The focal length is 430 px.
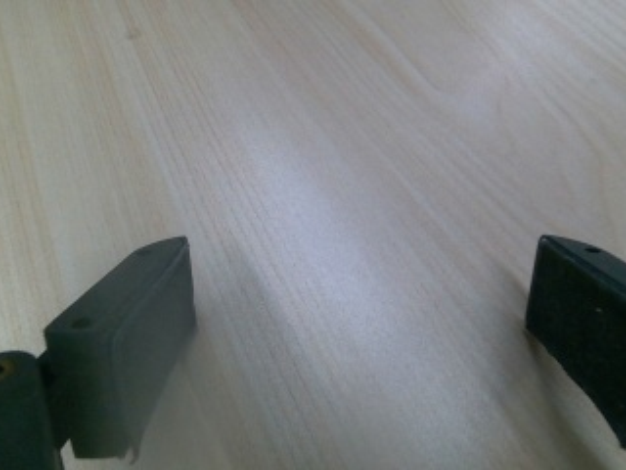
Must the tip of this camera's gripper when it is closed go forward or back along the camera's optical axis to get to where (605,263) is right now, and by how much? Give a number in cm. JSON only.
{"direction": "back", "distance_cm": 3.9}

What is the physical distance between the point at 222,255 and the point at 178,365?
0.095 ft

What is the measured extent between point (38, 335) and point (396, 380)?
0.279ft

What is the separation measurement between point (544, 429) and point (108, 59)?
0.563ft

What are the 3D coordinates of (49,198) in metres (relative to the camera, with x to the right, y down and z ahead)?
(-0.074, -0.010, 0.121)

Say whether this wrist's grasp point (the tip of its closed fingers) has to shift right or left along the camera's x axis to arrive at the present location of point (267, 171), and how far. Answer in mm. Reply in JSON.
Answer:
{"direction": "left", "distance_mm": 25}

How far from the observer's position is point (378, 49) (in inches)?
5.88

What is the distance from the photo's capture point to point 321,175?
0.407 ft

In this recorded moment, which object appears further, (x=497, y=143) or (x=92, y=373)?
(x=497, y=143)

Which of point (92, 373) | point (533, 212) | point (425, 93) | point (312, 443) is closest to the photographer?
point (92, 373)

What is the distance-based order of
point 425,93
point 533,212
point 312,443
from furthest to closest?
point 425,93
point 533,212
point 312,443

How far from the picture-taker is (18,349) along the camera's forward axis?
10.1 centimetres

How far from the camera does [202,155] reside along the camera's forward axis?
128mm

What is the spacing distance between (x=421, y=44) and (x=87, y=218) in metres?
0.123

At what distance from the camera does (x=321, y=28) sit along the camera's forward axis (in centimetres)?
15.6

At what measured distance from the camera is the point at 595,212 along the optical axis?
11.5 centimetres

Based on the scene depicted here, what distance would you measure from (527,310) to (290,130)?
3.30 inches

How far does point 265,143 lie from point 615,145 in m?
0.107

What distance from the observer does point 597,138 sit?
0.128 m

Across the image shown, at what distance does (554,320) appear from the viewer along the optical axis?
8.0 cm

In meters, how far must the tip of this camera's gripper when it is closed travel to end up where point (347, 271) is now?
0.005

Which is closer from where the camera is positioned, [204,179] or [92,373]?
[92,373]

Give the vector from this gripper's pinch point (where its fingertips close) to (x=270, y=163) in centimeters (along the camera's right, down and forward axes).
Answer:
(-2.4, -2.8, 1.4)

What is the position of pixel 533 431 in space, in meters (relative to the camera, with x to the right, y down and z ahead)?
(0.048, 0.043, 0.090)

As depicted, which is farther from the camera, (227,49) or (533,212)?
(227,49)

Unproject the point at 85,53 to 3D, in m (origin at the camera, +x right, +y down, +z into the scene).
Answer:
(-0.081, -0.065, 0.153)

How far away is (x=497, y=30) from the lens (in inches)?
6.00
